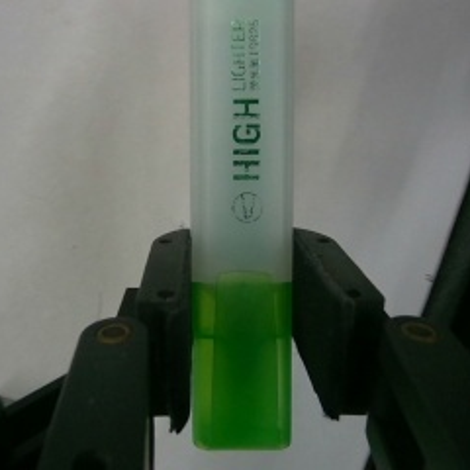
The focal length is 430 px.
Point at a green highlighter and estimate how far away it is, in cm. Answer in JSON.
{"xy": [241, 28], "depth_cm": 8.0}
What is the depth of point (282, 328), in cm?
8.3
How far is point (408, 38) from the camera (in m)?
0.20
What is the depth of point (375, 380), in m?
0.07
